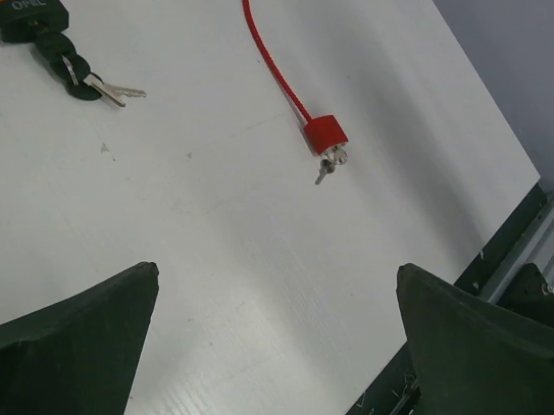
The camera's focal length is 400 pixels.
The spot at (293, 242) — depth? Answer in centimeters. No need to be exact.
Depth: 33 centimeters.
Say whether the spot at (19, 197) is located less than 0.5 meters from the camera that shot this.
Yes
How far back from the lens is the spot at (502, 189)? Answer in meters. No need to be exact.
0.52 meters or so.
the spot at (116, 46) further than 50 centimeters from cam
No
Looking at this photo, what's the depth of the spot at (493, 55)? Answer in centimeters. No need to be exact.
Somewhere near 61 centimeters.
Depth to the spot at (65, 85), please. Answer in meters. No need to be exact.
About 0.28 meters.
